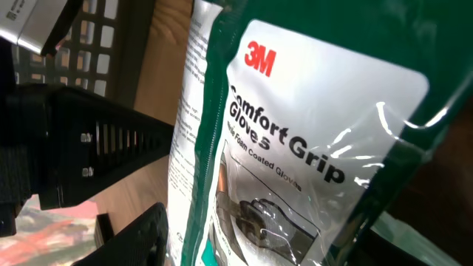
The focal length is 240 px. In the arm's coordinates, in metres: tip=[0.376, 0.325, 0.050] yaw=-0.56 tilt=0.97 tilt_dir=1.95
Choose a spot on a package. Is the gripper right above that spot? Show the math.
Package: at (327, 80)
Going straight down, the gripper lands at: (234, 219)
Error right in the picture ≈ 0.042 m
Error up in the picture ≈ 0.046 m
Picture right, in the arm's axes = (cos(yaw), sin(yaw)) = (cos(-0.56), sin(-0.56)) = (0.847, -0.531)
Picture up, in the arm's axes = (-sin(yaw), cos(yaw)) = (0.531, 0.847)
Move = error right · picture right + error up · picture up = 0.042 · (0.847, -0.531) + 0.046 · (0.531, 0.847) = (0.060, 0.017) m
Target = tip + move = (0.376, 0.325) + (0.060, 0.017) = (0.436, 0.342) m
Length of the move = √(0.060² + 0.017²) = 0.062 m
Lined up (within 0.02 m)? 0.062 ≥ 0.02, so no
